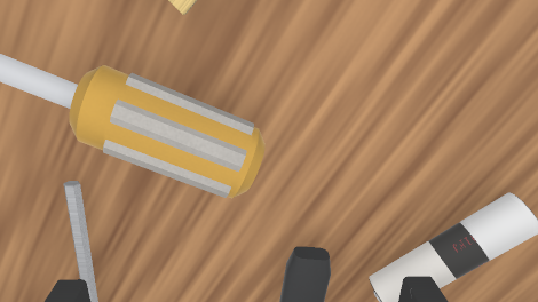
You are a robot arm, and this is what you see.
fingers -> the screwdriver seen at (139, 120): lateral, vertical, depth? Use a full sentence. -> To bring the fingertips to the screwdriver seen at (139, 120), the gripper must move 1.0 in to the left, 2.2 in up and 0.3 in back.
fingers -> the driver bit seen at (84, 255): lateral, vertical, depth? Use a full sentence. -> To bring the fingertips to the driver bit seen at (84, 255), the gripper must move 2.1 in to the left, 0.3 in up and 0.4 in forward.
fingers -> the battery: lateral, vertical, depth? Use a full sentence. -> To bring the fingertips to the battery, the gripper must move 2.5 in to the right, 0.6 in up and 0.1 in forward.
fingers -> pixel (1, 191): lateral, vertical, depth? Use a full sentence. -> To bring the fingertips to pixel (1, 191), the gripper must move 3.0 in to the left, 1.1 in up and 0.6 in forward.
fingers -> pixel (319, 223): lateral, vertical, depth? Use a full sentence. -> To bring the fingertips to pixel (319, 223), the gripper must move 1.0 in to the right, 0.7 in up and 0.6 in forward.
